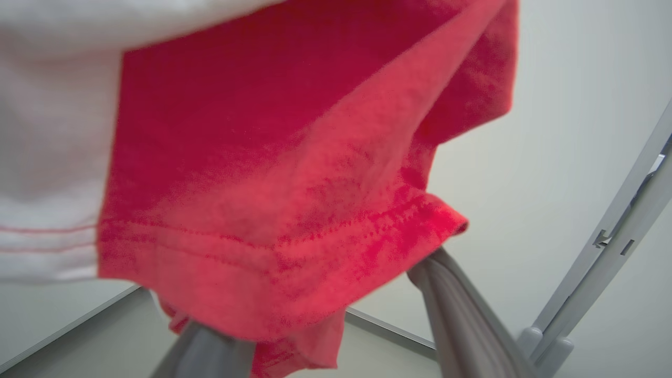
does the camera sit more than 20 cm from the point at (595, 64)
Yes
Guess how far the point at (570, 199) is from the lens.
Around 47.9 cm.
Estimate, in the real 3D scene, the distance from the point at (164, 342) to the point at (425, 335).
My estimate is 64.9 cm.
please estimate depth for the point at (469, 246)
56.7 cm.
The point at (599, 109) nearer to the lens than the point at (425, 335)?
Yes
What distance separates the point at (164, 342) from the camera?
Roughly 60.2 cm.
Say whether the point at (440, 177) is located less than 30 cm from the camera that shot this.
No
